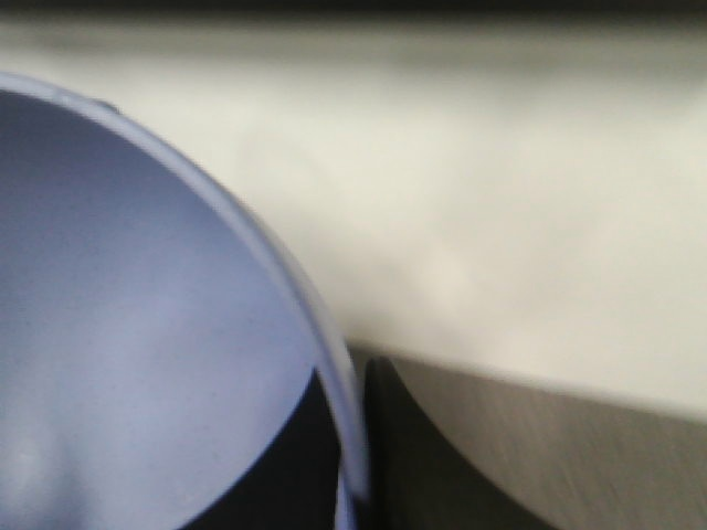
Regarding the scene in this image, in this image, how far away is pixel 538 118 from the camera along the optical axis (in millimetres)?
315

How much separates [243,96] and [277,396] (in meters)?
0.256

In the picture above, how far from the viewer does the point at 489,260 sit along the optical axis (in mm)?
384

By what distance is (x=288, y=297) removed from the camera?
0.139m

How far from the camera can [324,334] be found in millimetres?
116

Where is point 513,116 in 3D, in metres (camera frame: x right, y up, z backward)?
(0.091, 0.080, -0.318)

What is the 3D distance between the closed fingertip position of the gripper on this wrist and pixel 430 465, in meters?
0.044

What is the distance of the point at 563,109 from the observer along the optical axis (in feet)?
1.011

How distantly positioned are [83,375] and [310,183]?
24.1cm

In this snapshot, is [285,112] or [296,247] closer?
[285,112]

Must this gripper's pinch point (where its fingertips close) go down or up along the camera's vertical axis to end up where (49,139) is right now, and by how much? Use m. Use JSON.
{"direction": "up", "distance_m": 0.058}

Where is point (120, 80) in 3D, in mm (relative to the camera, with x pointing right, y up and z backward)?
(-165, 121, -380)

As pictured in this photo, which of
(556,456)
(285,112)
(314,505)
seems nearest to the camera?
(314,505)

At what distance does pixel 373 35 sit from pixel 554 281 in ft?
0.670

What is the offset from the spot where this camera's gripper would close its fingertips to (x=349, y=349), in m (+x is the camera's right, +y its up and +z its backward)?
(-0.008, -0.054, -0.369)

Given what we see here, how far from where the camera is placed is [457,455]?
0.257 ft

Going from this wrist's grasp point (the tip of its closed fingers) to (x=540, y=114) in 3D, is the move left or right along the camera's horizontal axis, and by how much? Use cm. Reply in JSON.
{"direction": "right", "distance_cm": 10.5}

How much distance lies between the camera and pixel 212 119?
37.9 centimetres

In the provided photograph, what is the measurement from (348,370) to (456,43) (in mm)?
247

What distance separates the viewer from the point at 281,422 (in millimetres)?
156

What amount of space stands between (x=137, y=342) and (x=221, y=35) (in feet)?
0.773

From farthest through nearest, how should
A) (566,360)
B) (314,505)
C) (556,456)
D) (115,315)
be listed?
(566,360), (556,456), (115,315), (314,505)

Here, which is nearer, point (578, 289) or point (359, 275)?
point (578, 289)

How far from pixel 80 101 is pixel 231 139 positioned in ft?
0.942

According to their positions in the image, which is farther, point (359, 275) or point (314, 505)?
point (359, 275)

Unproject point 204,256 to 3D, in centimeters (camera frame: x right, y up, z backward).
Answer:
(-4.5, -0.1, -16.0)

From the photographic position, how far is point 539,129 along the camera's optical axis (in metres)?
0.318
